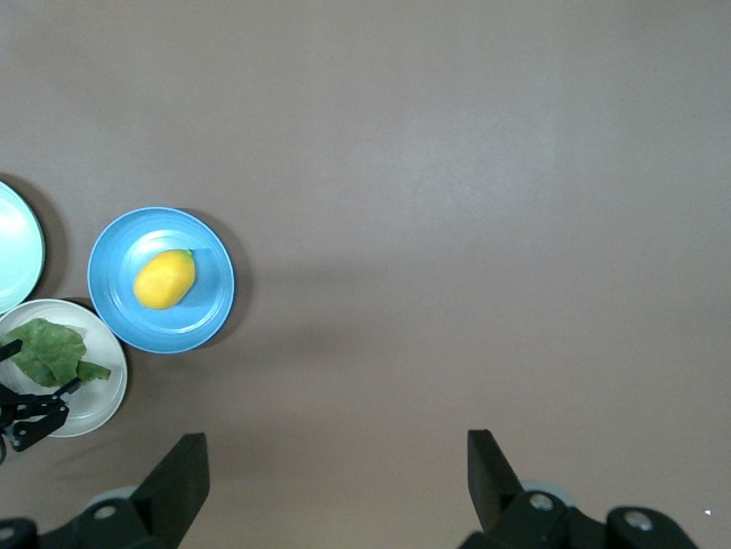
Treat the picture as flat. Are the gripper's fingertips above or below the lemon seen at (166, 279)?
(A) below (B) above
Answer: (A) below
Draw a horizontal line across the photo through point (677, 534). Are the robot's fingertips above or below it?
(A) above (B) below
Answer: (A) above
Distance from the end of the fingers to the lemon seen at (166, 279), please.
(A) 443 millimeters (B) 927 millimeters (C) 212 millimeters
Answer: (A) 443 millimeters
